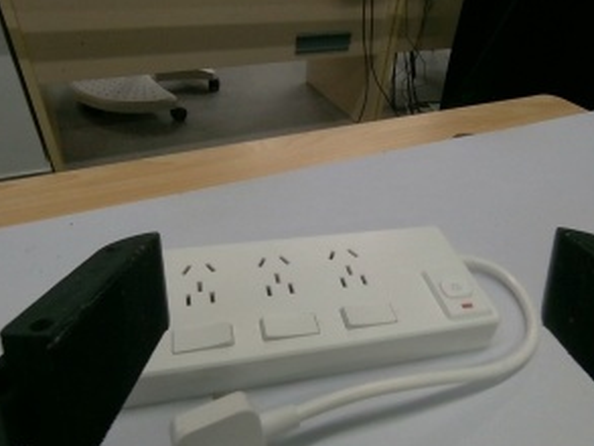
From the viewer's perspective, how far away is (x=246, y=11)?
134.7 cm

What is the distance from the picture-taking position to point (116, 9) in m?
1.20

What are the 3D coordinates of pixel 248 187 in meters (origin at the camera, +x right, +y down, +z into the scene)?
(-0.041, -0.030, 0.372)

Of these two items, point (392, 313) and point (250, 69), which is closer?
point (392, 313)

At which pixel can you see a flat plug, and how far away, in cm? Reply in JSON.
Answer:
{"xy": [217, 438], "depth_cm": 17.6}

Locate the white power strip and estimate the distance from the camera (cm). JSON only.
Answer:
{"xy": [315, 303], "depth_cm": 24.4}

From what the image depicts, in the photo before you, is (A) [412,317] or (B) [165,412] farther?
(A) [412,317]

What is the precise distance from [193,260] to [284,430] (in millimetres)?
114

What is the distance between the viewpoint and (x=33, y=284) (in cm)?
27.3

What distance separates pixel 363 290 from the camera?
0.25m

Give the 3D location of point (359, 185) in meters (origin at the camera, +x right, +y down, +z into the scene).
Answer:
(0.055, -0.033, 0.386)

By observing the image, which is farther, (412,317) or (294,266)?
(294,266)

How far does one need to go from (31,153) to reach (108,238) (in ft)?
3.80

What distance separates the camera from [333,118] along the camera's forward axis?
1922 mm

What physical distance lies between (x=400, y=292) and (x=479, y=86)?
140.8cm

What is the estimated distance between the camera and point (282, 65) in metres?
2.39

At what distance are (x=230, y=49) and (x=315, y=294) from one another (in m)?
1.31

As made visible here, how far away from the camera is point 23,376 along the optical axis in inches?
2.47

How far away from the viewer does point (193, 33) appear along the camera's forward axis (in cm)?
132.2
